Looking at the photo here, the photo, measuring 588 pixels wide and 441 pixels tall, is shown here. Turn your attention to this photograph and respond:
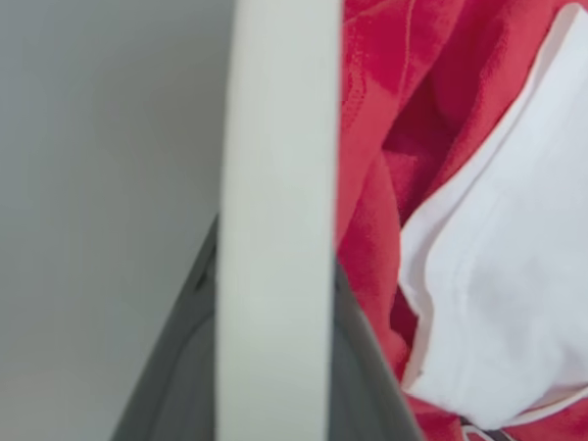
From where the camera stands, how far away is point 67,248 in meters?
0.187

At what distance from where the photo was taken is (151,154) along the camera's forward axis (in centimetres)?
19.3

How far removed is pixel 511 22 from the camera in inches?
5.06

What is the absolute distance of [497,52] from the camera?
0.128 meters

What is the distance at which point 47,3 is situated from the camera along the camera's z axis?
183 millimetres

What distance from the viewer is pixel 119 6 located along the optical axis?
7.45 inches

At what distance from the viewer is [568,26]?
129mm
